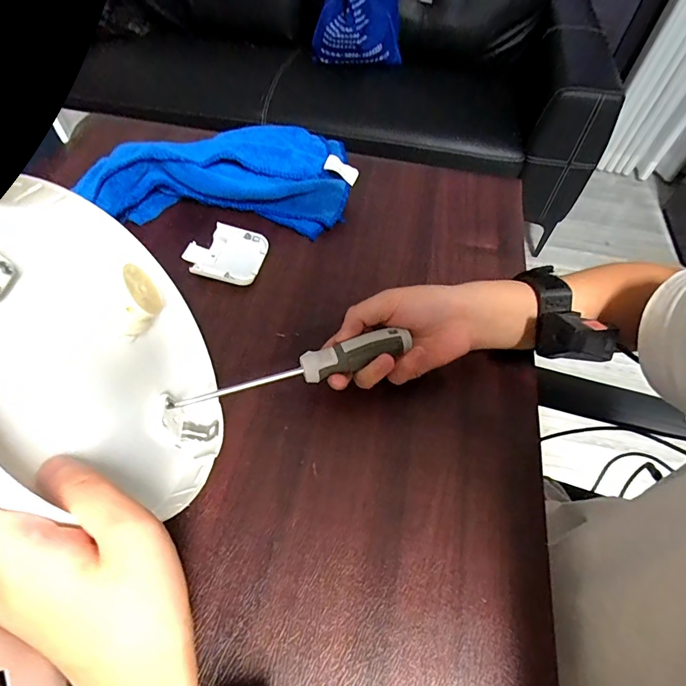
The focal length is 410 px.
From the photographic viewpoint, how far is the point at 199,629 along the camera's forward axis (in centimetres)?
25.7

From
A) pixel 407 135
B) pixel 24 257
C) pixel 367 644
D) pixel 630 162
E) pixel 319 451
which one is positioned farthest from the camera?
pixel 630 162

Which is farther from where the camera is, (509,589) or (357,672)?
(509,589)

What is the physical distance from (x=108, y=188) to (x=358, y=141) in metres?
1.045

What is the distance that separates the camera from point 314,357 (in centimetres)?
30.7

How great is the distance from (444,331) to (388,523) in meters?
0.147

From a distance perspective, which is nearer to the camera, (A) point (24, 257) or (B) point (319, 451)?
(A) point (24, 257)

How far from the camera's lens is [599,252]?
1.603 m

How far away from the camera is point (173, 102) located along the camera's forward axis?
171.8cm

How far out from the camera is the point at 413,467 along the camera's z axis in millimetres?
318

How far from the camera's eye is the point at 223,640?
25.4 centimetres

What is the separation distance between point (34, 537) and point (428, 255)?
1.323 feet

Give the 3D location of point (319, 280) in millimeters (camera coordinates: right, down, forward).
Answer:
(-24, -64, 424)

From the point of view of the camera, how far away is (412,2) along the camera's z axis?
139.2 cm

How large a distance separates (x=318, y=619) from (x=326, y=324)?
234mm

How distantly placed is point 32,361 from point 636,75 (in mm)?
2410

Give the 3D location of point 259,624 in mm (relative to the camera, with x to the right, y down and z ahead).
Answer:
(-53, 177, 260)

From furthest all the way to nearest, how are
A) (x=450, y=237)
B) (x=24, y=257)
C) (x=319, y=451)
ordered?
(x=450, y=237), (x=319, y=451), (x=24, y=257)

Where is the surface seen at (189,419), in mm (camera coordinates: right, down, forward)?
(-122, 61, 329)

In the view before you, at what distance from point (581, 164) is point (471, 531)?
4.310ft

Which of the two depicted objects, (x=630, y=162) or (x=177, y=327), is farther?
(x=630, y=162)

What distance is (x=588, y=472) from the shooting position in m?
1.046

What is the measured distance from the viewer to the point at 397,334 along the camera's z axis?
1.036 ft
